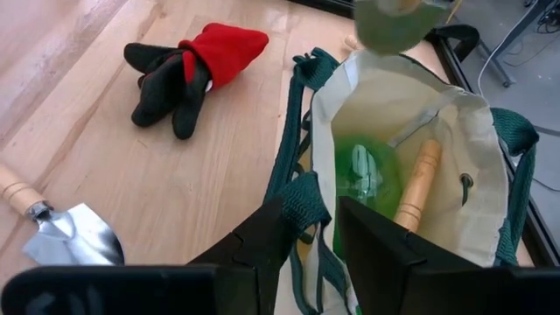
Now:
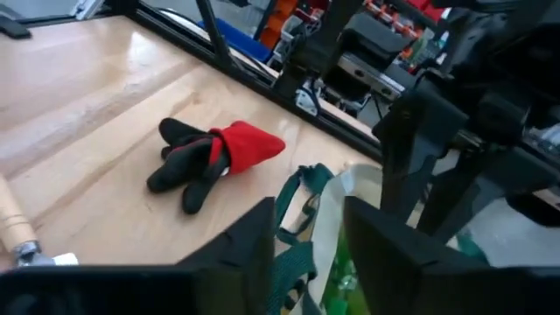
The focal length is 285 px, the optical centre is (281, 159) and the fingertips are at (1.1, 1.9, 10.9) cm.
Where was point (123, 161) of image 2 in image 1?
[103, 103]
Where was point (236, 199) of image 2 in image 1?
[231, 112]
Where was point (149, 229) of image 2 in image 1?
[149, 163]
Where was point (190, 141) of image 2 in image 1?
[160, 63]
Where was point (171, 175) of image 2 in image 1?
[153, 105]
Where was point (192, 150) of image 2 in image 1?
[165, 73]
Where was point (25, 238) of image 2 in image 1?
[33, 201]
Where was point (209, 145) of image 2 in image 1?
[181, 62]
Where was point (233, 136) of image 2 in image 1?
[205, 44]
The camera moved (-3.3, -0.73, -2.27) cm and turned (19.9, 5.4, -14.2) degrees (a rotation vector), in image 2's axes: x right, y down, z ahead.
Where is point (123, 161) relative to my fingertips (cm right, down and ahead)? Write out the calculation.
In image 1: (103, 103)
Lens distortion: small
With the camera's turn undone = (103, 103) rotated by (-19.9, -5.4, 14.2) degrees = (78, 155)
Shift in x = 78 - 123 = -45 px
Pixels from centre = 78 - 281 = -203 px
Depth = (focal length * move right - pixels from centre * move ahead) / shift = (285 * (-3.3) - (-203) * (-2.27)) / (-45) = (-940.5 - 460.81) / (-45) = -1401.31 / (-45) = 31.1 cm
Right of the camera ~ -17.4 cm
Down from the camera ~ 0.2 cm
From the fingertips = (right, down, depth) - fingertips = (-17.4, 0.2, 31.1) - (1.1, 1.9, 10.9) = (-18.5, -1.7, 20.2) cm
Between the fingers? no
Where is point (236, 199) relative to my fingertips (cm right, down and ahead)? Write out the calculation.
In image 1: (231, 112)
Lens distortion: small
With the camera's turn undone = (231, 112) rotated by (-19.9, -5.4, 14.2) degrees = (204, 197)
Shift in x = 204 - 236 = -32 px
Pixels from centre = 204 - 281 = -77 px
Depth = (focal length * move right - pixels from centre * move ahead) / shift = (285 * (-3.3) - (-77) * (-2.27)) / (-32) = (-940.5 - 174.79) / (-32) = -1115.29 / (-32) = 34.9 cm
Right of the camera = (x - centre x) * depth / focal length = (236 - 281) * 34.9 / 285 = -5.5 cm
Down from the camera = (y - centre y) * depth / focal length = (199 - 159) * 34.9 / 285 = 4.9 cm
From the fingertips = (right, down, depth) - fingertips = (-5.5, 4.9, 34.9) - (1.1, 1.9, 10.9) = (-6.6, 3.0, 24.0) cm
Between the fingers? no
